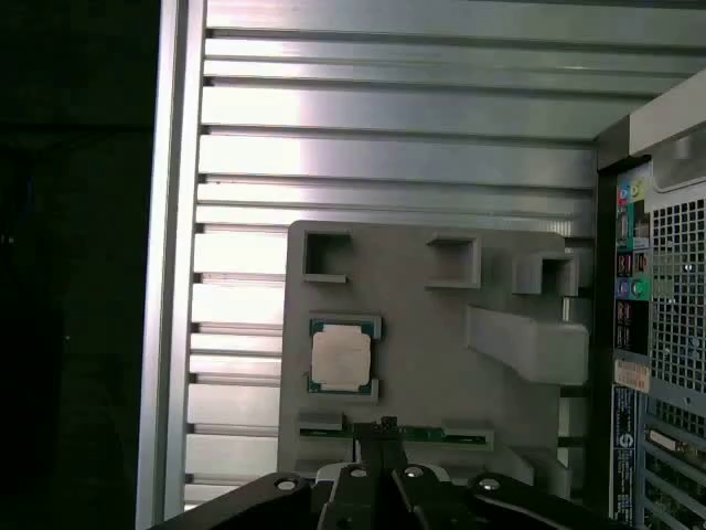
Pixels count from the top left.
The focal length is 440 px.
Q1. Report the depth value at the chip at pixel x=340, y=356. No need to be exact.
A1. 13 in.

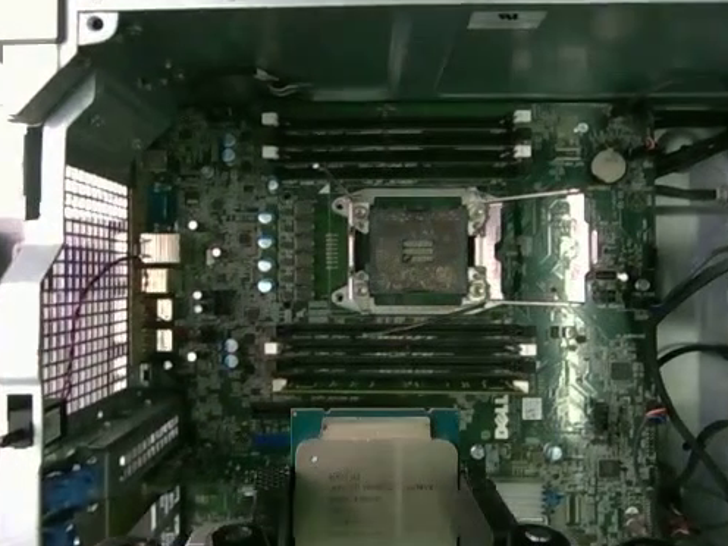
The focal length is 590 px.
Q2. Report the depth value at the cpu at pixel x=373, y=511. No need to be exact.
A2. 6 in.

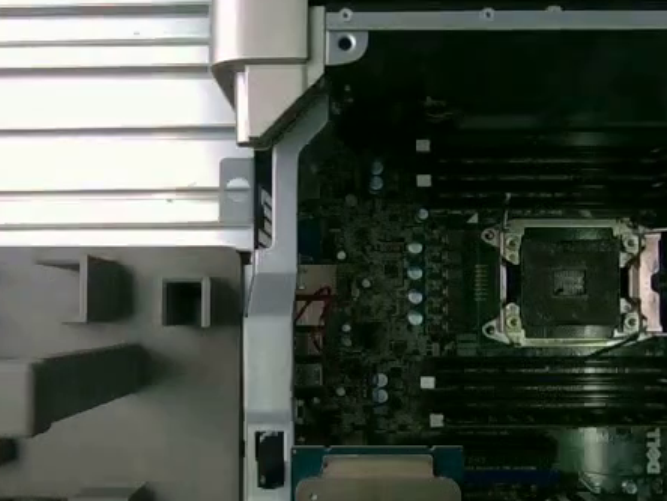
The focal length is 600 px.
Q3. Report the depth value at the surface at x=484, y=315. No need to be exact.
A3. 14 in.

